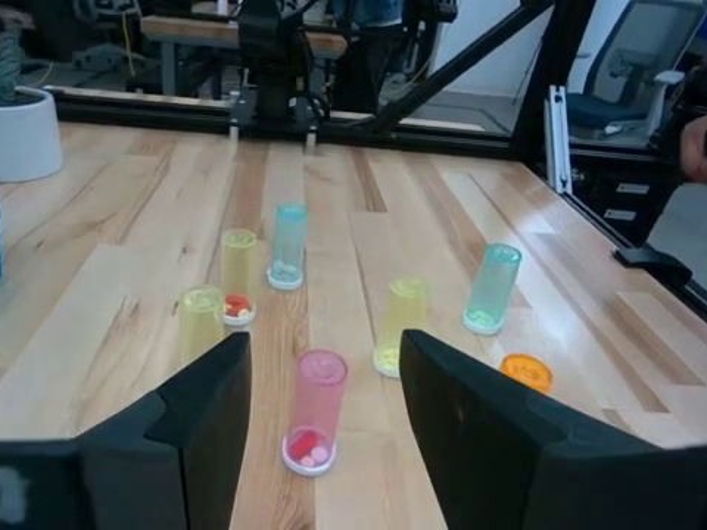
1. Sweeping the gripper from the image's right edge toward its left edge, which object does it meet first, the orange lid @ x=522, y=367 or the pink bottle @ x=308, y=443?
the orange lid
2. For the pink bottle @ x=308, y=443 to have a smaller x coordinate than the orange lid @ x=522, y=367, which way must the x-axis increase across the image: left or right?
right
